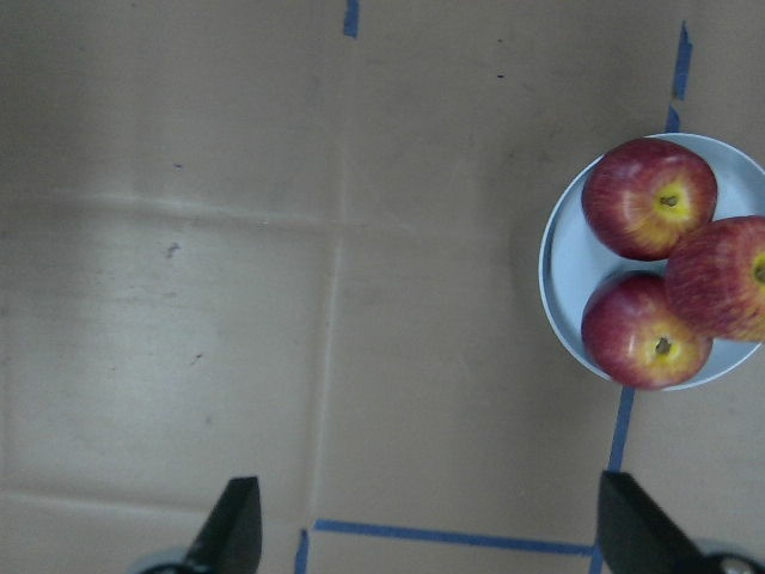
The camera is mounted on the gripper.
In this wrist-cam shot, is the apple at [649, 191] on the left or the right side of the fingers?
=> right
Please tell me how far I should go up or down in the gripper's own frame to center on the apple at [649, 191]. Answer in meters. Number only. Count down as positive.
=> -0.098
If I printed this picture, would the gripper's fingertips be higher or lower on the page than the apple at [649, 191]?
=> lower
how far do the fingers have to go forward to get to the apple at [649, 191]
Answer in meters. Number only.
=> 0.186
